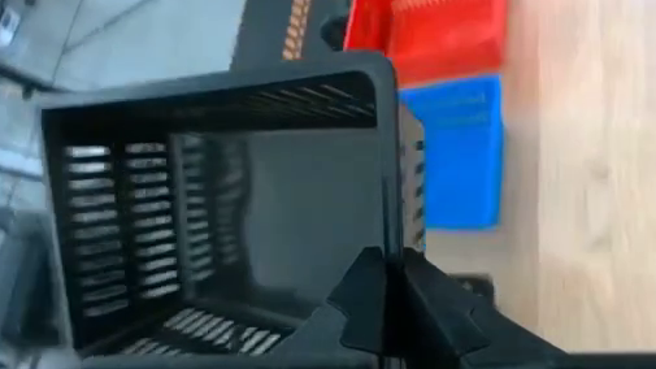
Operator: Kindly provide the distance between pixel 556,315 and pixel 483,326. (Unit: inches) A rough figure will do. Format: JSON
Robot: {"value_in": 10}
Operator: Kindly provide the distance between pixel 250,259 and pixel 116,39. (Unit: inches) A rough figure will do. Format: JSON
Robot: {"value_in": 159}
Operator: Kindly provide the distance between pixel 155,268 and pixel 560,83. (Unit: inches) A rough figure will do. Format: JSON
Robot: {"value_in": 12}
